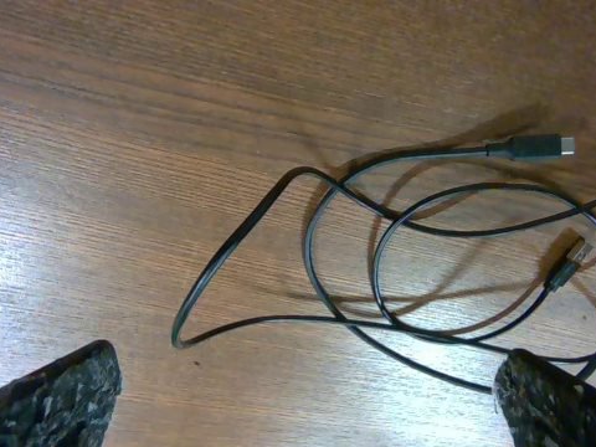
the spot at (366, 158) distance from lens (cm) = 20.5
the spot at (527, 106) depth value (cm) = 19.7
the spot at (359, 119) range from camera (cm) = 19.7
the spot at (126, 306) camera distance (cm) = 23.4
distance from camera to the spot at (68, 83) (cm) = 18.8
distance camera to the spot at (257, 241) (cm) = 22.1
